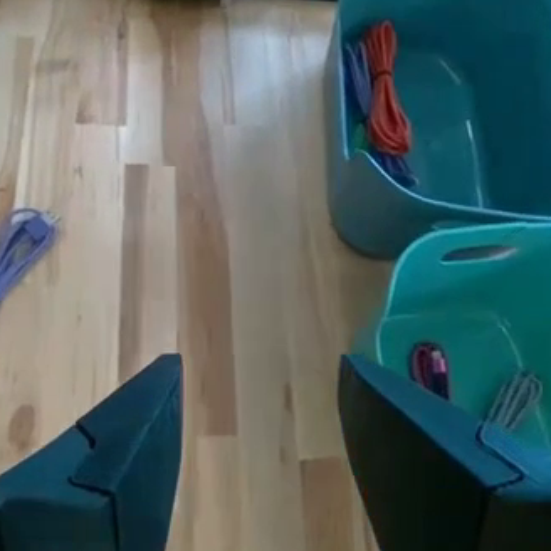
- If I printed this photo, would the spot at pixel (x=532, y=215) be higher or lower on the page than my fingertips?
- In the photo, the spot at pixel (x=532, y=215) appears higher than the fingertips.
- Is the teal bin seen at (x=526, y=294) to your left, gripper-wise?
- No
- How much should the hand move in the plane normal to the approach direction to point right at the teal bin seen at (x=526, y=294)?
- To center the teal bin seen at (x=526, y=294) on the tool axis, the gripper moves 235 mm right and 105 mm down.
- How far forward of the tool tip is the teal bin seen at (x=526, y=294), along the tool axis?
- The teal bin seen at (x=526, y=294) is 305 mm ahead.
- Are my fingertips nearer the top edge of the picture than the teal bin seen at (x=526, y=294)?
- No.
